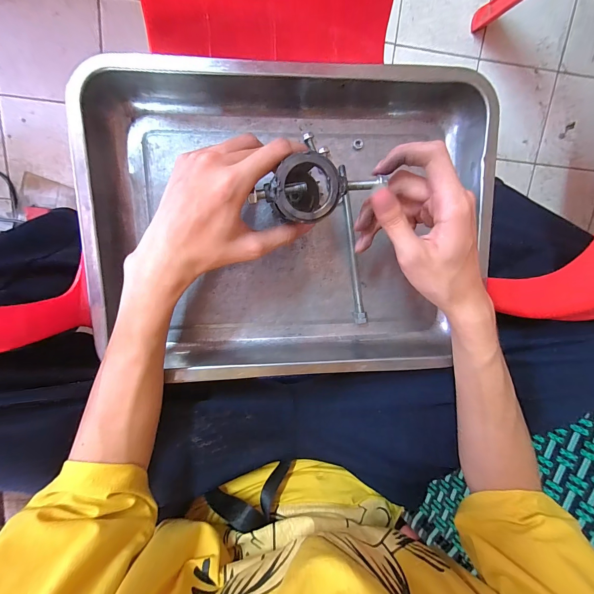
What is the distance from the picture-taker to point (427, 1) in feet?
2.08

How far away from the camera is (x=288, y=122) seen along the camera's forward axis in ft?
1.00

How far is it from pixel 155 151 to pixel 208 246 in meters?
0.15

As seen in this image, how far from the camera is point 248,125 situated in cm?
30.4

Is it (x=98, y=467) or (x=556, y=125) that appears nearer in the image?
(x=98, y=467)

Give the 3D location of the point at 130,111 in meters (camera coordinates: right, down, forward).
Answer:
(-0.164, -0.182, 0.288)

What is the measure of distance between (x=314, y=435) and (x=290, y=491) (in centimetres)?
7.4

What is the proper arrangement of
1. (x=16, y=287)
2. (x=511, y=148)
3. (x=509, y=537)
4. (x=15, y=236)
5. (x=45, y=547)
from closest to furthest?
(x=45, y=547)
(x=509, y=537)
(x=16, y=287)
(x=15, y=236)
(x=511, y=148)

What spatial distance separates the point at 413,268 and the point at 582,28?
92.6 cm

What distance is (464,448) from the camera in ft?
1.03

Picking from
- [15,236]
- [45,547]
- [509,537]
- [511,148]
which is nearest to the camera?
[45,547]

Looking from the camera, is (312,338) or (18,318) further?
(312,338)

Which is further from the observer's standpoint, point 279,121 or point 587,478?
point 587,478

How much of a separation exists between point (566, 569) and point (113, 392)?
1.269 ft

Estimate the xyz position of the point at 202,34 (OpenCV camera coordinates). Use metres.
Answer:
(-0.092, -0.258, 0.288)

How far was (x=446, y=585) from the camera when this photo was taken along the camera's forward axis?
250 millimetres

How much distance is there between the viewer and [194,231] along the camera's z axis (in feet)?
0.71

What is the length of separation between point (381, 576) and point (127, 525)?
0.697 feet

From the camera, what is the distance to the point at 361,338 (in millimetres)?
343

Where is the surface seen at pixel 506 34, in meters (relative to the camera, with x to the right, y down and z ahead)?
(0.463, -0.580, 0.649)

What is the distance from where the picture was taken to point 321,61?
0.31 metres

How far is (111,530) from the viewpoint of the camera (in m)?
0.23
